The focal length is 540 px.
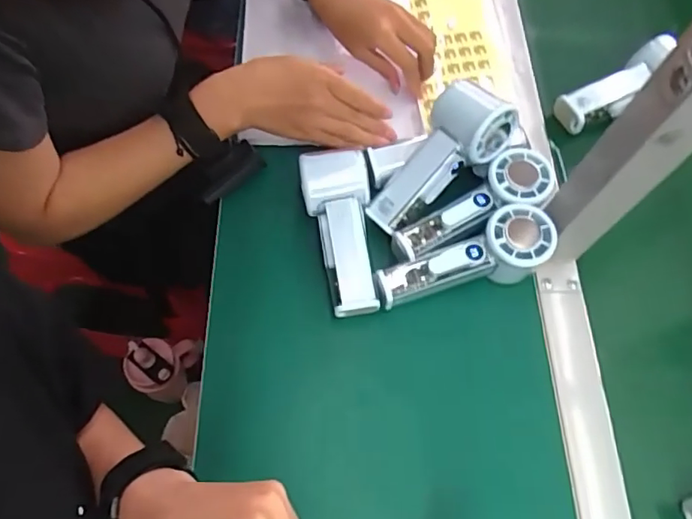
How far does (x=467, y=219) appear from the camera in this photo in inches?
19.11

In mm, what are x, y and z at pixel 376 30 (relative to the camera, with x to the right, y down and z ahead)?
(30, -229, 535)

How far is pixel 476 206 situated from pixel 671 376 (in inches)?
18.93

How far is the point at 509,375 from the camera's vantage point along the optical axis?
18.18 inches

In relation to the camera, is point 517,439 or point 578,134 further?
point 578,134

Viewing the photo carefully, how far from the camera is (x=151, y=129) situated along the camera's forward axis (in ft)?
1.53

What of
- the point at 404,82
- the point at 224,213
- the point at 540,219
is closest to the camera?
the point at 540,219

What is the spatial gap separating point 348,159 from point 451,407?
0.24m

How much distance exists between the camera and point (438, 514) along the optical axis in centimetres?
43.3

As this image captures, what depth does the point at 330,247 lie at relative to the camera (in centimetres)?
47.3

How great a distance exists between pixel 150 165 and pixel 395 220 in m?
0.23

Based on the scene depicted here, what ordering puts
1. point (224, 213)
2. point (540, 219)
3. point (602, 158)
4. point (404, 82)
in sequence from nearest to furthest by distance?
point (602, 158), point (540, 219), point (224, 213), point (404, 82)

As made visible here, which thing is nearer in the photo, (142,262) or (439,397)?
(439,397)

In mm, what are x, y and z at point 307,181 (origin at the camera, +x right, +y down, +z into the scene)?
(-35, -71, 484)

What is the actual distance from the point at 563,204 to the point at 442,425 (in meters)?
0.21

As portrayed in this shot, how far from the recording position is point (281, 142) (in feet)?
1.82

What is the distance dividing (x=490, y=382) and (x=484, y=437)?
0.05 m

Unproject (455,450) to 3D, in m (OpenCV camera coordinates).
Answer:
(0.091, 0.158, 0.453)

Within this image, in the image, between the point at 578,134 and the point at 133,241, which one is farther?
the point at 578,134

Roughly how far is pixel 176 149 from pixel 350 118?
165 millimetres

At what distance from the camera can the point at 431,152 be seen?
0.49 m

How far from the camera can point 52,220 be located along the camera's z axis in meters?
0.48

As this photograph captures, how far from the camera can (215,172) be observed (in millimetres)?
496
